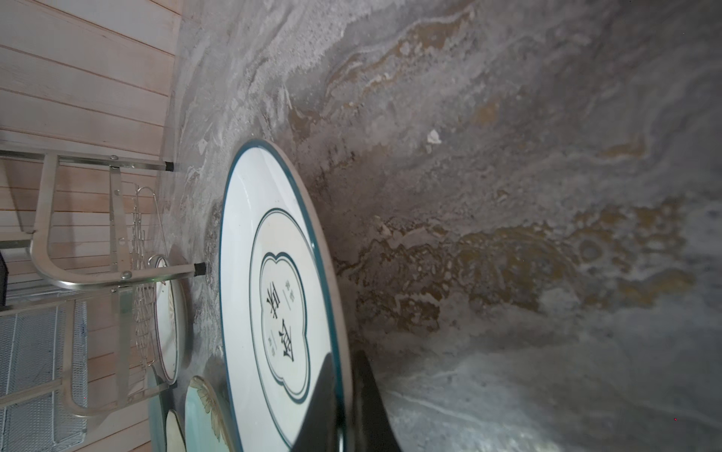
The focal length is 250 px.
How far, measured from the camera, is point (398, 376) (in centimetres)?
12.2

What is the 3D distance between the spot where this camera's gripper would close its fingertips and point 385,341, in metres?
0.038

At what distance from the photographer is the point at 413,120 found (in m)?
0.113

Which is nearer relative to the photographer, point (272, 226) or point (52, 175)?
point (272, 226)

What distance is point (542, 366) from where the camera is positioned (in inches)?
3.23

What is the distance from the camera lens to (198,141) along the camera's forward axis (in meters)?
0.353

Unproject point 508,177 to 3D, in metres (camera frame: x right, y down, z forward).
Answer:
(0.056, -0.015, 0.087)

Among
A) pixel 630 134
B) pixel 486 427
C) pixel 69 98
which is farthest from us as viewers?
pixel 69 98

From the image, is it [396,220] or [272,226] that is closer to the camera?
[396,220]

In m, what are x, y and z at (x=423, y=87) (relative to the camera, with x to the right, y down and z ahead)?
(0.034, -0.055, 0.109)

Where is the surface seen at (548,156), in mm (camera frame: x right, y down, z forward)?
(64, -20, 79)

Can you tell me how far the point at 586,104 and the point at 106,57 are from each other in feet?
2.025

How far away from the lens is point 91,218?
0.642 metres

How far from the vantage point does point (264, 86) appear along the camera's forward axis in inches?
8.36

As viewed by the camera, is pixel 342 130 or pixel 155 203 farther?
pixel 155 203

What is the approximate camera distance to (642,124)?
6.6cm

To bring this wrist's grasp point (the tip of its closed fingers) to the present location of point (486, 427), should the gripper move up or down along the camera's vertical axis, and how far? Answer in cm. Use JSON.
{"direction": "down", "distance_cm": 2.1}

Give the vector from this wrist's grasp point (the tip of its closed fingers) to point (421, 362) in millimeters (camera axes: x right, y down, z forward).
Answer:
(33, 8, 18)

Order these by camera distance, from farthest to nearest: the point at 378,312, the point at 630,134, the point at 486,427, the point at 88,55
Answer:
the point at 88,55 > the point at 378,312 > the point at 486,427 > the point at 630,134

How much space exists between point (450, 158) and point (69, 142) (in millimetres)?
712

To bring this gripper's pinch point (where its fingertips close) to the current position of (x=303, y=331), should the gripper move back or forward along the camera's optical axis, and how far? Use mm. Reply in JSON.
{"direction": "forward", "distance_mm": 47}

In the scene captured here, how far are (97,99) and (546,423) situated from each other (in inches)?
27.05

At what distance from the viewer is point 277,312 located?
0.542 ft

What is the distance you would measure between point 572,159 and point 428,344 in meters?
0.082

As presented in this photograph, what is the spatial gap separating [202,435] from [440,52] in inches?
16.65

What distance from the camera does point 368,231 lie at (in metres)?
0.134

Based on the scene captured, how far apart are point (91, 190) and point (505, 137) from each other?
81.9 cm
